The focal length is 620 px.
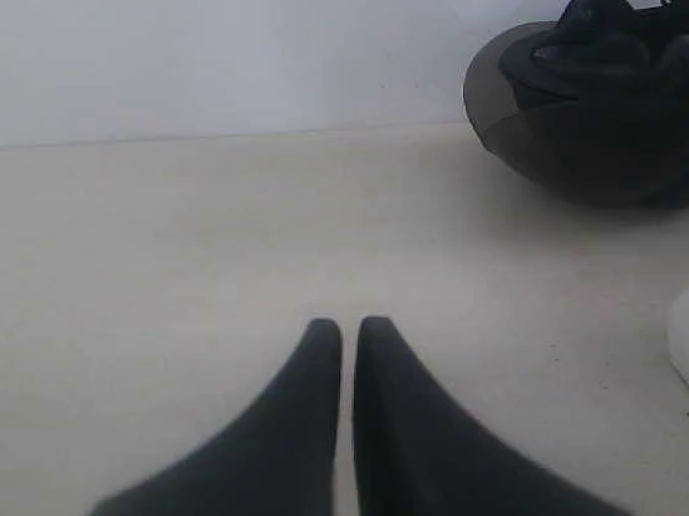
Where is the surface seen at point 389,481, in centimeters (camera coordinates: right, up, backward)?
(0.5, -2.5, -7.0)

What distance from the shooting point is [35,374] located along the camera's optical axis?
0.40 meters

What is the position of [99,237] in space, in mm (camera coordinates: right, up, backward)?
(-207, 17, -529)

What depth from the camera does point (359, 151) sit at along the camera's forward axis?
2.084 ft

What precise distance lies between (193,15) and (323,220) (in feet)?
0.82

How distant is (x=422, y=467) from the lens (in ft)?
0.22

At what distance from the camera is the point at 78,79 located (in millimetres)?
633

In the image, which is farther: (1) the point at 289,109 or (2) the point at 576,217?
(1) the point at 289,109

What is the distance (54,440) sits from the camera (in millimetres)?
357

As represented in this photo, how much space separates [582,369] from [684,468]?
7.5 cm

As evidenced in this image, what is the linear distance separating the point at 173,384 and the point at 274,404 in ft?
1.05

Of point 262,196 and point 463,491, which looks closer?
point 463,491

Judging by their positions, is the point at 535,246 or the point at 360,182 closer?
the point at 535,246

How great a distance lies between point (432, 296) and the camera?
0.44 meters

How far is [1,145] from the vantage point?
678 mm

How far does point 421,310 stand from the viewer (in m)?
0.42

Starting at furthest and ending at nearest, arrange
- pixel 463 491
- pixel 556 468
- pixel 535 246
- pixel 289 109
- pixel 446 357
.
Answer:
pixel 289 109 > pixel 535 246 > pixel 446 357 > pixel 556 468 > pixel 463 491

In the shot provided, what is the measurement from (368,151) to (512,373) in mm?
325

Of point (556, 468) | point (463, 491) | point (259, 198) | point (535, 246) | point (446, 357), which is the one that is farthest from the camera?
point (259, 198)

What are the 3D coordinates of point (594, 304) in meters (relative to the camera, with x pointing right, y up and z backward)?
(0.169, -0.031, -0.419)

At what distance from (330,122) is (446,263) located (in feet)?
0.89

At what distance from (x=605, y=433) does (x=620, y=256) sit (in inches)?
6.72

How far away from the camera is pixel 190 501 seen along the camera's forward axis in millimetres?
58
